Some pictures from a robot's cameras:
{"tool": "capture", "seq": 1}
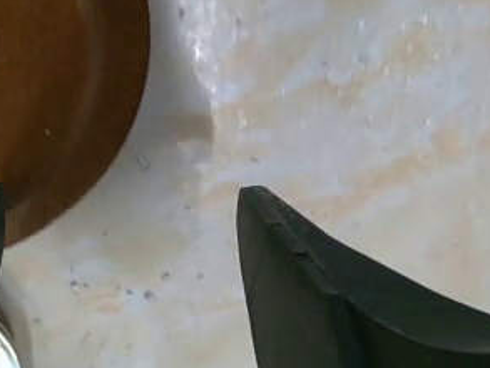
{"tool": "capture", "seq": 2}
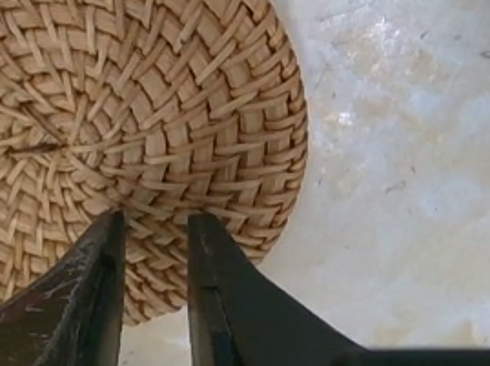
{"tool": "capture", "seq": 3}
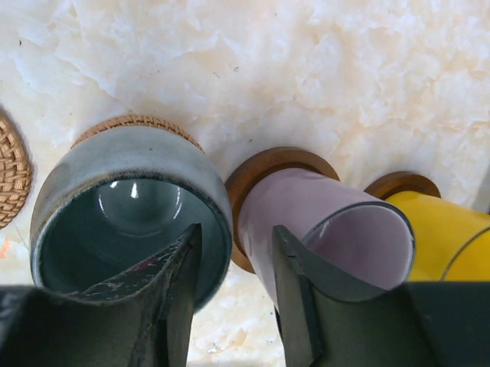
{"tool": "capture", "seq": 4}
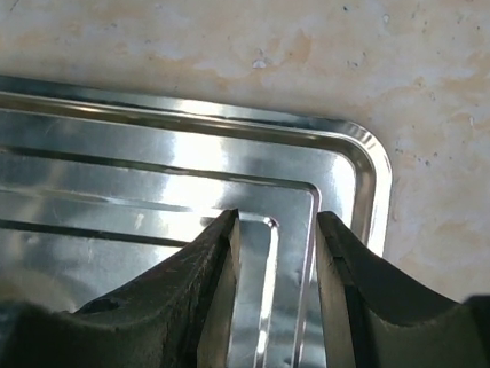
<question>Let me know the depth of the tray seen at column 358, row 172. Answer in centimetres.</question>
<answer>26.9 cm</answer>
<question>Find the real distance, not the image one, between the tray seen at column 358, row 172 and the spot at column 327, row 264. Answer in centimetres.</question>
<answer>16.5 cm</answer>
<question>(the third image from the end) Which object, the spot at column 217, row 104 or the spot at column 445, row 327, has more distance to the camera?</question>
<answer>The spot at column 445, row 327</answer>
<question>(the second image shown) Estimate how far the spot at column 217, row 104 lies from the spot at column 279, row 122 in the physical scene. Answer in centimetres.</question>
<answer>1.3 cm</answer>
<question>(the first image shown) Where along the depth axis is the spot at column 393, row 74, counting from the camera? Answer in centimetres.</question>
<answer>17.4 cm</answer>
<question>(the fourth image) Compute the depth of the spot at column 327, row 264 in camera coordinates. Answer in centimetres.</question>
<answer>11.4 cm</answer>
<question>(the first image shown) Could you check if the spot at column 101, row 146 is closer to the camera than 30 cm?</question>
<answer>Yes</answer>
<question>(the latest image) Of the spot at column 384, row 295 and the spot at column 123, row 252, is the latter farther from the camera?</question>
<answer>Yes</answer>
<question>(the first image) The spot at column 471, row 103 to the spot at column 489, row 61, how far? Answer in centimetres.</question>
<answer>1.2 cm</answer>
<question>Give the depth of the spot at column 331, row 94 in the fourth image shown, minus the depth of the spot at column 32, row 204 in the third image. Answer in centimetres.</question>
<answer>8.2 cm</answer>
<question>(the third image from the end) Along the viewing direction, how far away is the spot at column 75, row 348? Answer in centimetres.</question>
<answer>8.1 cm</answer>
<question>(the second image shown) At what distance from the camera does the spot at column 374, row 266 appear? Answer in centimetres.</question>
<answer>16.6 cm</answer>
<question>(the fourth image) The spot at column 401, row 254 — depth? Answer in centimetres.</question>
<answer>27.6 cm</answer>
